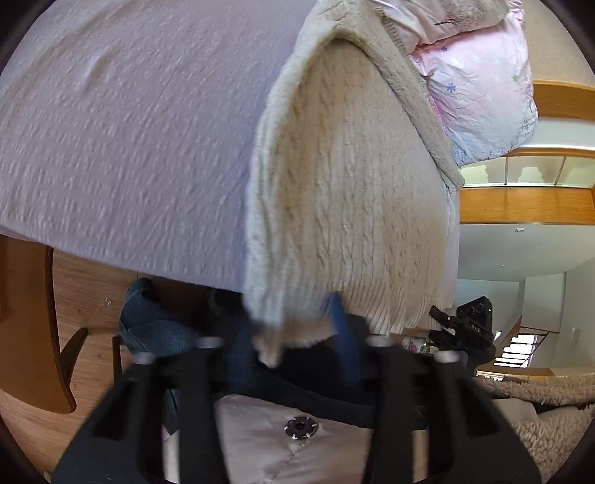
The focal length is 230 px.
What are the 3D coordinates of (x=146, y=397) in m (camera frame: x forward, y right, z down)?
(0.045, -0.045, 0.046)

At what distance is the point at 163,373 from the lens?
60mm

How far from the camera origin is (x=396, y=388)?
0.173 ft

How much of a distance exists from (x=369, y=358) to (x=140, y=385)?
7.9 cm

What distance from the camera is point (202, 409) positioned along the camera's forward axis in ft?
0.145

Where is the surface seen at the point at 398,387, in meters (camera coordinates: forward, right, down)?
(0.053, 0.031, 0.043)

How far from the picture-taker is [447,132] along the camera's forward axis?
410mm

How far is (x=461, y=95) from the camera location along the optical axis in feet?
1.001

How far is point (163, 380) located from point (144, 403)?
0.018m

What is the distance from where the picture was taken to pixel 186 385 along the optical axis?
51 millimetres

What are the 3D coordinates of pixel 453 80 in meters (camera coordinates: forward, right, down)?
(0.286, 0.316, -0.327)

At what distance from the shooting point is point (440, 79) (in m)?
0.296

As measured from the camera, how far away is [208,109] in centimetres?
8.1

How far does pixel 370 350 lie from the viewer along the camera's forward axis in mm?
75
